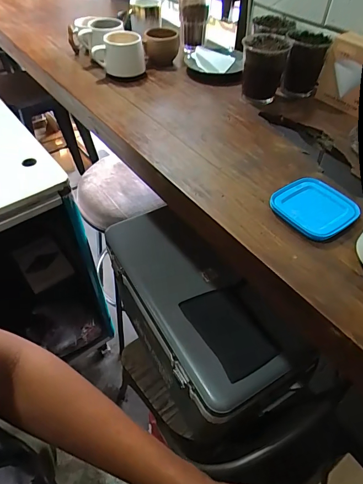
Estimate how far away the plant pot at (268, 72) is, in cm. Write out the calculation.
Endpoints: (265, 33), (265, 104)
Real size ≈ 14.2 cm
Size in pixels = 104 - 33 = 71 px
Focal length ≈ 340 px
Distance = focal length · real size / size in pixels = 340 · 14.2 / 71 = 68.0 cm
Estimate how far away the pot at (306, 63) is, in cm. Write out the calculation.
Endpoints: (311, 31), (302, 96)
Real size ≈ 13.2 cm
Size in pixels = √((311 - 302)² + (96 - 31)²) = 66 px
Distance = focal length · real size / size in pixels = 340 · 13.2 / 66 = 68.0 cm
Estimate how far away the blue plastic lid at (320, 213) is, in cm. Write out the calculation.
Endpoints: (284, 186), (345, 229)
Real size ≈ 10.6 cm
Size in pixels = √((345 - 284)² + (229 - 186)²) = 75 px
Distance = focal length · real size / size in pixels = 340 · 10.6 / 75 = 48.1 cm
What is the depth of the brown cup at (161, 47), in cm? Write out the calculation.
Endpoints: (161, 27), (161, 67)
Real size ≈ 9.5 cm
Size in pixels = 67 - 27 = 40 px
Distance = focal length · real size / size in pixels = 340 · 9.5 / 40 = 80.8 cm
